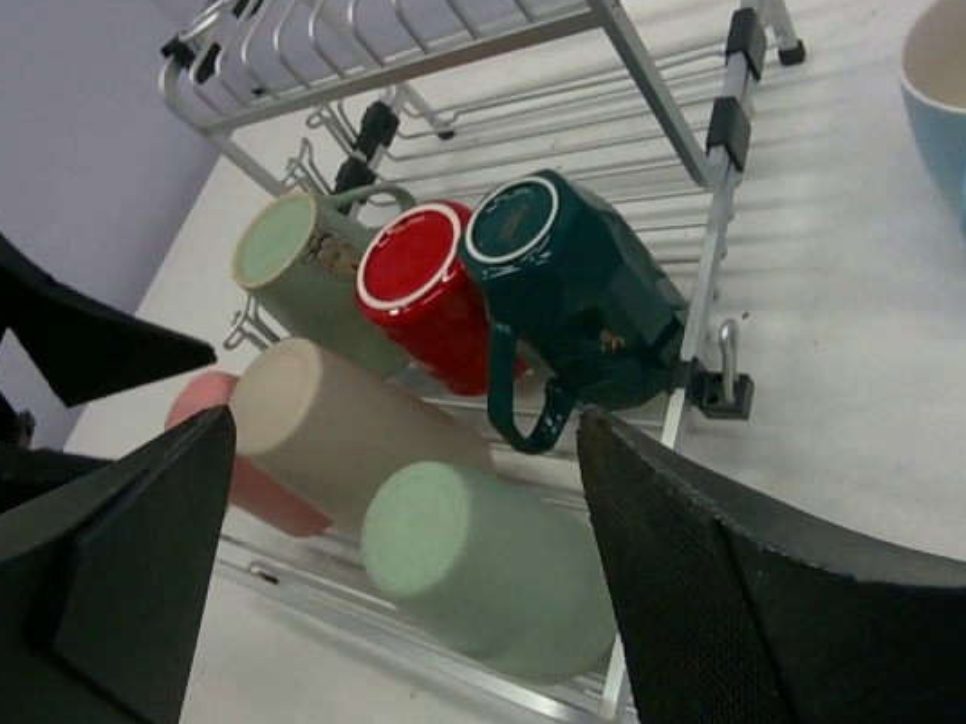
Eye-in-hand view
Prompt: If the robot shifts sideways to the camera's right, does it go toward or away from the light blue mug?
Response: Toward

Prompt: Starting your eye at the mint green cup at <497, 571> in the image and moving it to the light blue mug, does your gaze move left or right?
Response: Right

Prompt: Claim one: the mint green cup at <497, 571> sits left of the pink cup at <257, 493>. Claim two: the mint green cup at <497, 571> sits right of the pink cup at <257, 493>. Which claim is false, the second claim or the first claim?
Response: The first claim

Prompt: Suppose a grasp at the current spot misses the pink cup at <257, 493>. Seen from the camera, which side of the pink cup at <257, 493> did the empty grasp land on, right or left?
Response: Right

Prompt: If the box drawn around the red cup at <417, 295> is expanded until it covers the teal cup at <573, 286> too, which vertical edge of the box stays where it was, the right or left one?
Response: Left

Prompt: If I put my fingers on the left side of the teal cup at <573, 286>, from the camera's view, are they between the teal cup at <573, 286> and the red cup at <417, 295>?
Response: Yes

